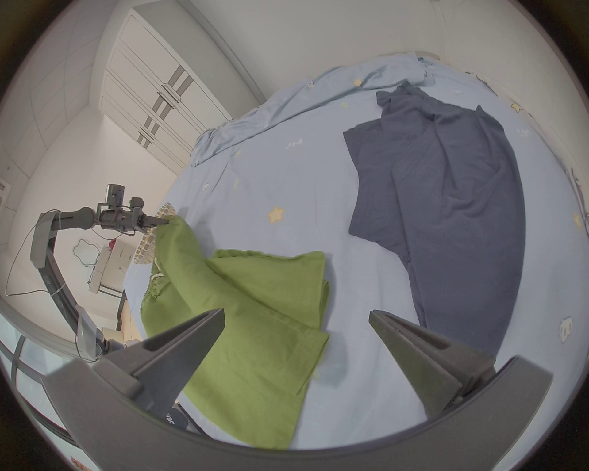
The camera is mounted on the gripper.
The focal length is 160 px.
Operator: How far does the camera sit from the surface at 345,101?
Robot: 42 cm
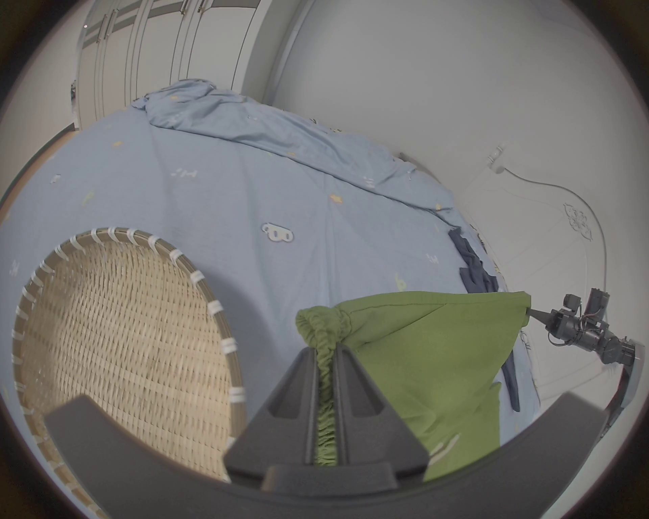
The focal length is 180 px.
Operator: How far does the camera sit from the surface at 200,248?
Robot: 20 cm
